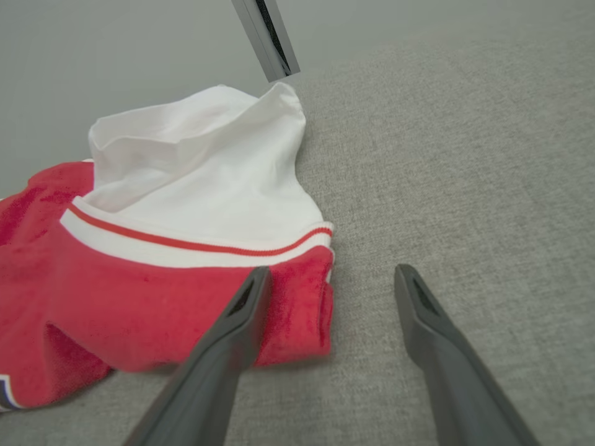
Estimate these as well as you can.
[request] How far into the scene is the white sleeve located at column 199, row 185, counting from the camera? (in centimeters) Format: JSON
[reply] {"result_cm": 15.1}
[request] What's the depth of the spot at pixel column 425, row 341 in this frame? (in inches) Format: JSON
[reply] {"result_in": 3.0}
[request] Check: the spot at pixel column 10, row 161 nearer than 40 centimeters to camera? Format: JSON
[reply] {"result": false}
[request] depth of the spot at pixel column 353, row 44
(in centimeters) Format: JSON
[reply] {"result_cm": 54.4}
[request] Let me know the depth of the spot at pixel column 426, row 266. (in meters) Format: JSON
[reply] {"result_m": 0.106}
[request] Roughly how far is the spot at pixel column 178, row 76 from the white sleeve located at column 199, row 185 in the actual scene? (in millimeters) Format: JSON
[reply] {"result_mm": 532}
